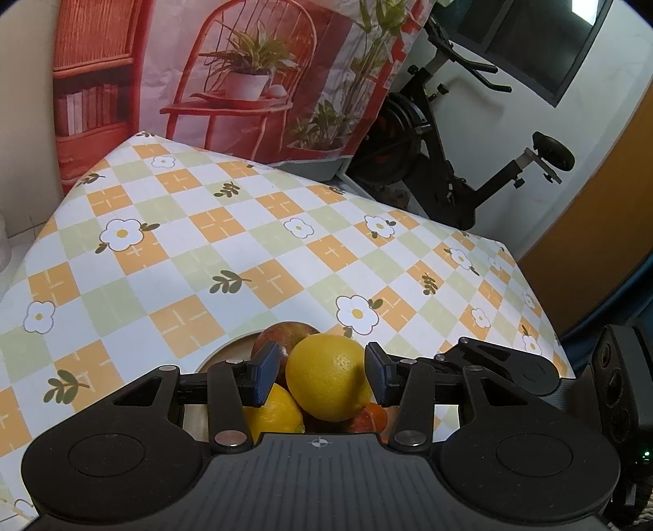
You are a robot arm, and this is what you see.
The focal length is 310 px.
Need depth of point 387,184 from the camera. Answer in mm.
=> 1445 mm
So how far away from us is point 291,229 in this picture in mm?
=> 414 mm
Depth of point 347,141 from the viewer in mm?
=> 1256 mm
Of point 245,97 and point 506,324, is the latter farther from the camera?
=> no
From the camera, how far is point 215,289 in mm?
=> 306 mm
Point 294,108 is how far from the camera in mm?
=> 918 mm
